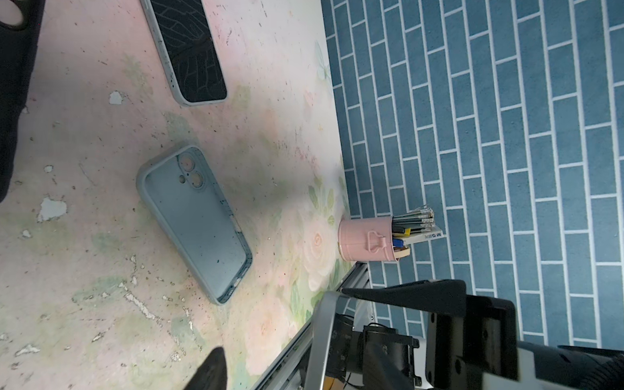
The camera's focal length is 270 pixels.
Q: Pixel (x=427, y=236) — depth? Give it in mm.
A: 571 mm.
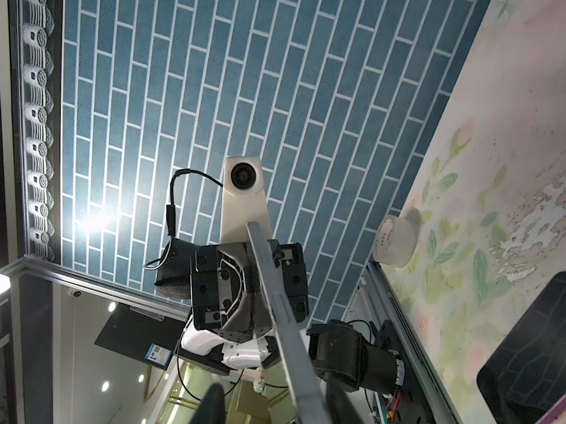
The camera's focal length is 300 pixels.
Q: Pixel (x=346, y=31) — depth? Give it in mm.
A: 622 mm.
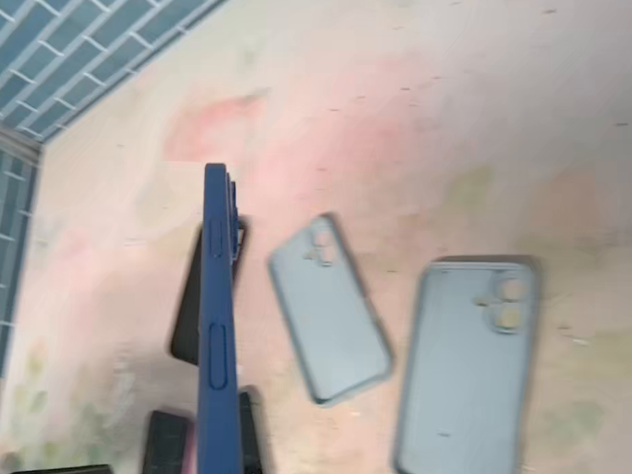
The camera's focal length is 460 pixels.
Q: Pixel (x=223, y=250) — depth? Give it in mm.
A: 113 mm.
